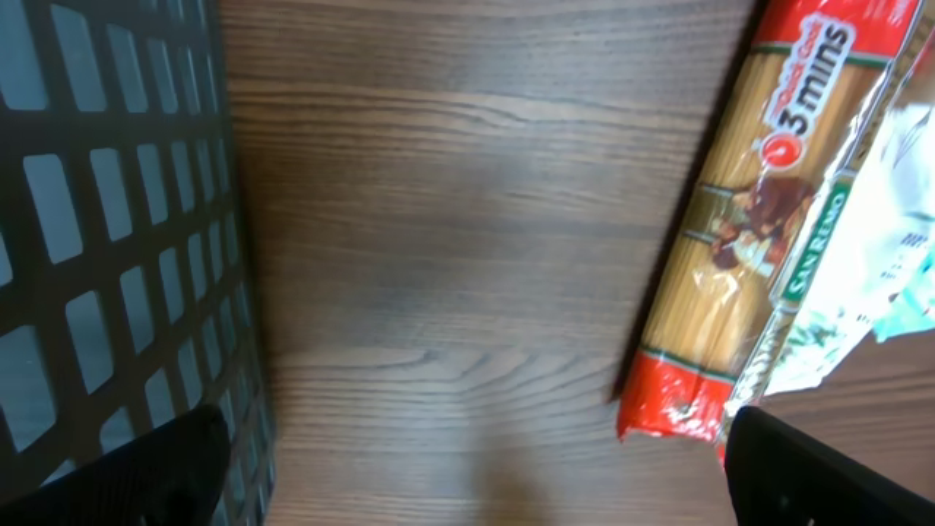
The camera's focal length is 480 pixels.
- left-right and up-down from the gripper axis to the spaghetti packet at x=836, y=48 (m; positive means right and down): 0.181, -0.066
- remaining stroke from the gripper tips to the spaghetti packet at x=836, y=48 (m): 0.184
